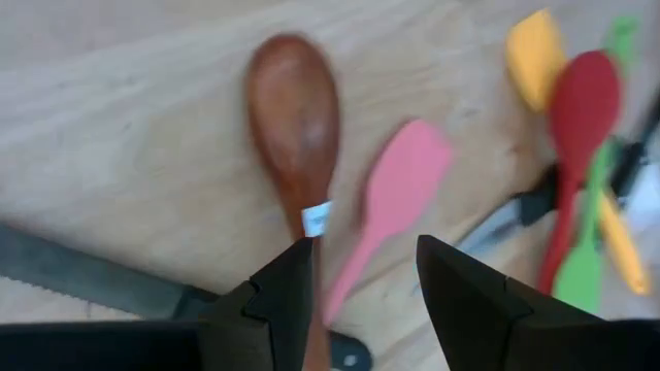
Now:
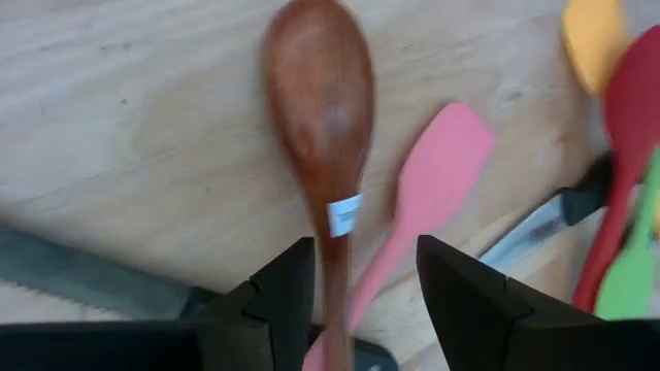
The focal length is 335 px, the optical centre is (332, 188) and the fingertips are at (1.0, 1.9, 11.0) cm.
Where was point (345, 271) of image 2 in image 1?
[319, 267]
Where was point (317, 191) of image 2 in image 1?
[293, 199]
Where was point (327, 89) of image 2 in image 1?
[300, 113]
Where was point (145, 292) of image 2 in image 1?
[144, 290]
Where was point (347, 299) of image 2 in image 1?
[322, 295]
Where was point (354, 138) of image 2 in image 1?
[325, 153]
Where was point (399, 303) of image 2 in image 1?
[373, 299]
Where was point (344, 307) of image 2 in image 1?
[321, 303]
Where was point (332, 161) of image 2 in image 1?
[306, 173]
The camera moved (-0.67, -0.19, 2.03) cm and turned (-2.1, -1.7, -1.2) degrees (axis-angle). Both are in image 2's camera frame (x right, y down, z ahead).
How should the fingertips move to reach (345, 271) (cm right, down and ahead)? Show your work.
In image 1: (319, 267)
Lens distortion: small
Corrected for the turn = (319, 267) rotated by (2.1, 1.7, 1.2) degrees = (328, 254)
Parallax in x = 328 - 345 = -17 px
Pixels from centre = 328 - 332 = -4 px
Depth = (focal length * move right - pixels from centre * move ahead) / parallax = (335 * (-0.67) - (-4) * 2.03) / (-17) = (-224.45 - (-8.12)) / (-17) = -216.33 / (-17) = 12.7 cm
Right of the camera = (x - centre x) * depth / focal length = (345 - 332) * 12.7 / 335 = 0.5 cm
Down from the camera = (y - centre y) * depth / focal length = (271 - 188) * 12.7 / 335 = 3.1 cm
Offset = (right, down, depth) - fingertips = (0.5, 3.1, 12.7) - (1.0, 1.9, 11.0) = (-0.5, 1.2, 1.7) cm
Between the fingers? maybe
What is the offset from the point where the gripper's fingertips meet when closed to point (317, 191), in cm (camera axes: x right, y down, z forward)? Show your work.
In image 1: (293, 199)
Lens distortion: small
Corrected for the turn = (293, 199) rotated by (2.1, 1.7, 1.2) degrees = (303, 186)
Parallax in x = 303 - 317 = -14 px
Pixels from centre = 303 - 332 = -29 px
Depth = (focal length * move right - pixels from centre * move ahead) / parallax = (335 * (-0.67) - (-29) * 2.03) / (-14) = (-224.45 - (-58.87)) / (-14) = -165.58 / (-14) = 11.8 cm
Right of the camera = (x - centre x) * depth / focal length = (317 - 332) * 11.8 / 335 = -0.5 cm
Down from the camera = (y - centre y) * depth / focal length = (191 - 188) * 11.8 / 335 = 0.1 cm
Offset = (right, down, depth) - fingertips = (-0.5, 0.1, 11.8) - (1.0, 1.9, 11.0) = (-1.5, -1.8, 0.8) cm
Between the fingers? maybe
